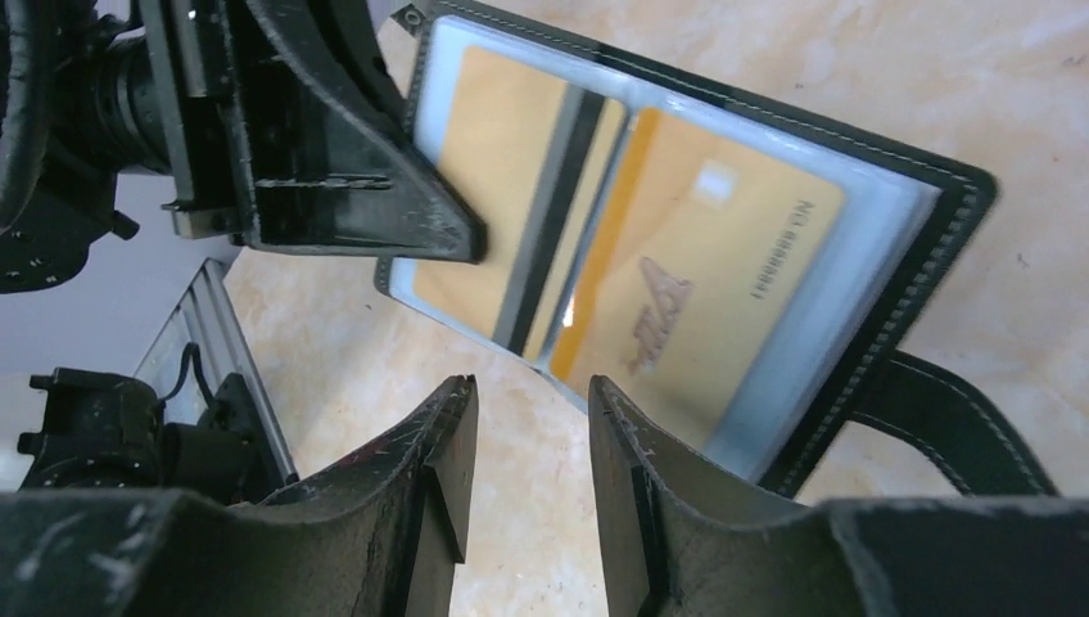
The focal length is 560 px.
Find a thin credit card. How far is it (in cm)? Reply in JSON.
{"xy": [719, 215], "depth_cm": 13.8}
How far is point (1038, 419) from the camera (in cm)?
18.6
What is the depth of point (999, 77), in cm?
22.4
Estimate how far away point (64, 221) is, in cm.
23.2
